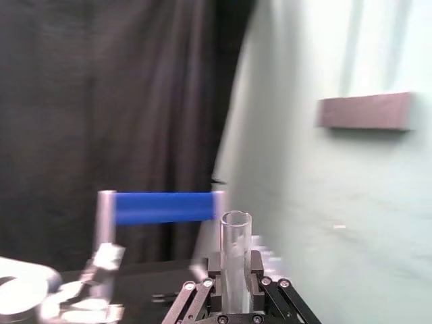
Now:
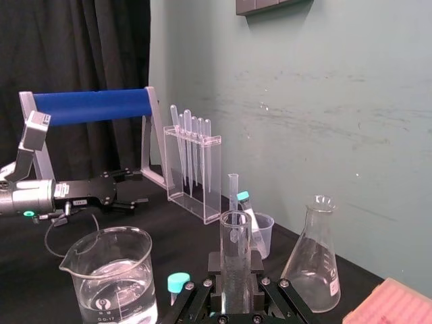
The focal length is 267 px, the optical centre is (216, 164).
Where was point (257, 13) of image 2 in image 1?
[344, 129]
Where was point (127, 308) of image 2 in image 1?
out of view
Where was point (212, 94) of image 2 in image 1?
[280, 192]
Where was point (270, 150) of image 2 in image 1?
[338, 273]
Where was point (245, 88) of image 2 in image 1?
[317, 197]
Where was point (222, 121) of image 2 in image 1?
[286, 221]
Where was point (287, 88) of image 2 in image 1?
[367, 213]
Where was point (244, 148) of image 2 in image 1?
[306, 259]
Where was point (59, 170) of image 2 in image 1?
[118, 235]
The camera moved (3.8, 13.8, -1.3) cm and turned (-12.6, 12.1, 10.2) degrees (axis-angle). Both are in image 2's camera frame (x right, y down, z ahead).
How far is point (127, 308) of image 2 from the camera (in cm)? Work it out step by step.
Same point in image 1: out of view, so can't triangulate
Estimated depth ≈ 29.8 cm
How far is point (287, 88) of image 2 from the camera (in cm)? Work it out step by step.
Same point in image 1: (367, 213)
Lens distortion: small
With the camera's turn undone = (367, 213) rotated by (12.6, -12.1, -10.2) degrees = (300, 132)
Parallax in y = 132 - 88 = 44 px
Pixels from centre = 132 - 164 = -32 px
Depth = (focal length · move down - pixels from centre · move ahead) / parallax = (267 · 13.8 - (-32) · (-1.3)) / 44 = (3684.6 - 41.6) / 44 = 3643 / 44 = 82.8 cm
